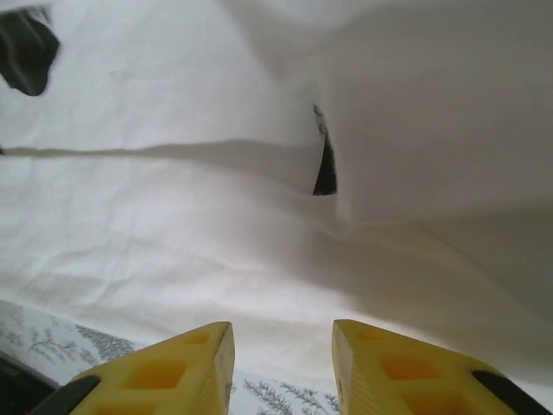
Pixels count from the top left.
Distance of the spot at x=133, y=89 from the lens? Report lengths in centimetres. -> 11.7 centimeters
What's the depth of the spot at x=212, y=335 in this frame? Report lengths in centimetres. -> 8.1 centimeters
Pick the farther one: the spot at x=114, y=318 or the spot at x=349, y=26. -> the spot at x=114, y=318
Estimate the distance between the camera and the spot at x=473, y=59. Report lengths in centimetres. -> 7.0 centimeters
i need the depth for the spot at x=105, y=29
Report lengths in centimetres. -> 11.4 centimeters
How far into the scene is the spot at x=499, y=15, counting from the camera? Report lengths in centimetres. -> 6.6 centimeters
